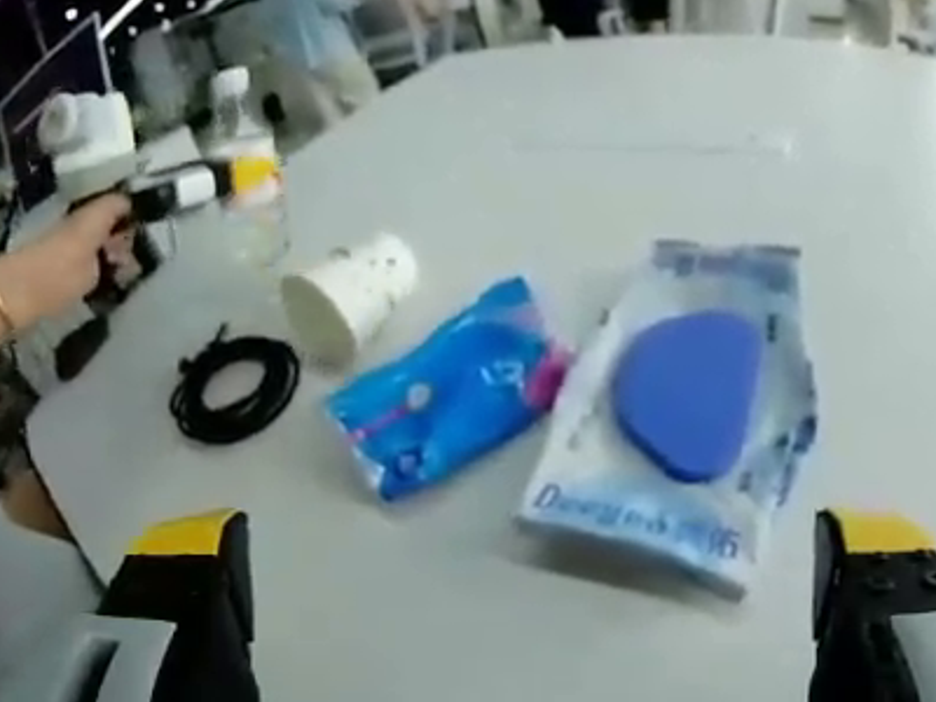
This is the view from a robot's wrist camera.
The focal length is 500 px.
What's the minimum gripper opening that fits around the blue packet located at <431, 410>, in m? About 0.064 m
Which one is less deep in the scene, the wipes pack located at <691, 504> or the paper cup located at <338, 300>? The wipes pack
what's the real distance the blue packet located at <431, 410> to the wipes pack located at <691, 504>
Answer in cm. About 13.6 cm
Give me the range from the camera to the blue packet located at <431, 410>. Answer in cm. About 24.9 cm
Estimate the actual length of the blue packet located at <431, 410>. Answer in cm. About 12.2 cm
